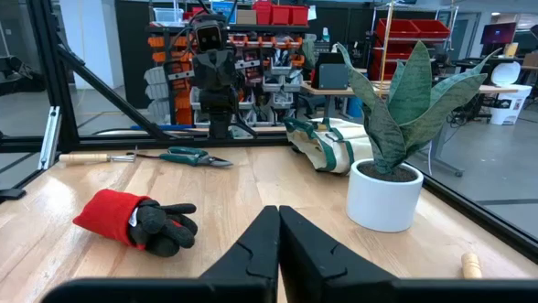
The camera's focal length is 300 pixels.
Check the distance from my fingertips to the white pot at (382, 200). [m]
=> 0.334 meters
